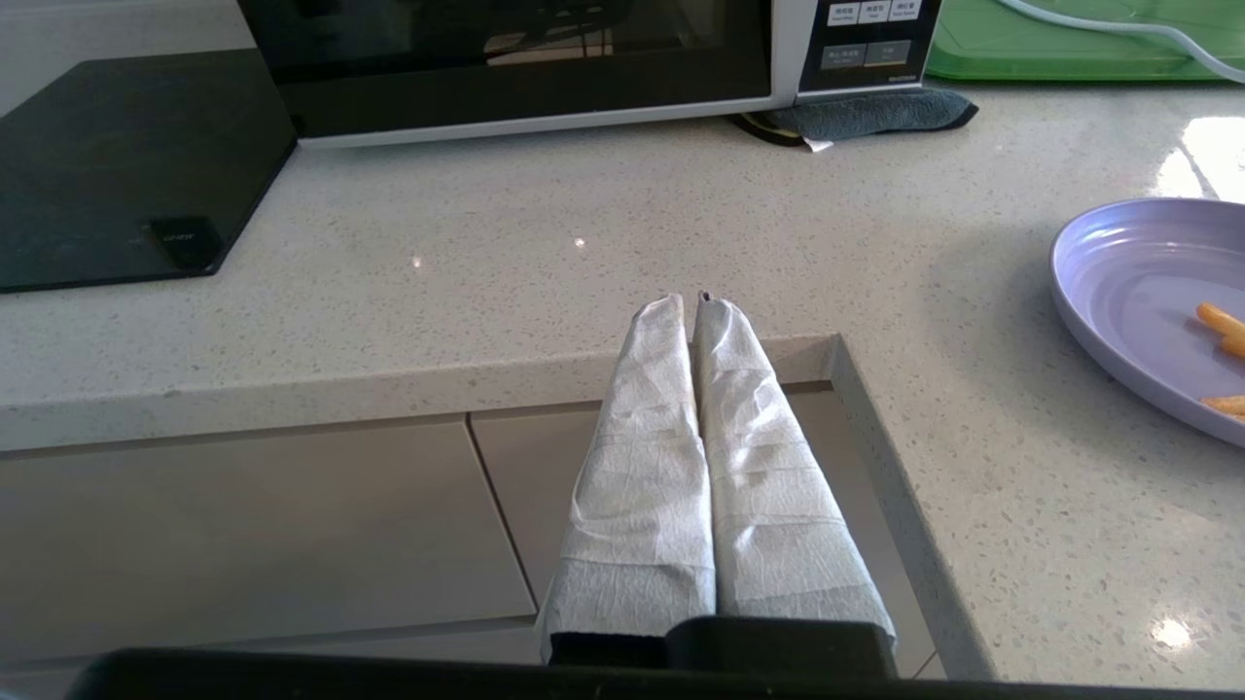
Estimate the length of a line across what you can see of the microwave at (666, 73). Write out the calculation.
True span ≈ 48.2 cm
Edge pixels: (269, 73), (922, 73)
Span in the image = 922 − 269 = 653 px
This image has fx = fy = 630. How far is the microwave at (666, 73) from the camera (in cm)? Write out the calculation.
Depth = focal length × true span / span in the image = 630 × 48.2 / 653 = 46.5 cm
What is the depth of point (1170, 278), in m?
0.359
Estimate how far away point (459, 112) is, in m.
0.467
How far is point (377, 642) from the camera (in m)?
0.608
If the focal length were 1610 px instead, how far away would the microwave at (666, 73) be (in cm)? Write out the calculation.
Depth = focal length × true span / span in the image = 1610 × 48.2 / 653 = 118.8 cm
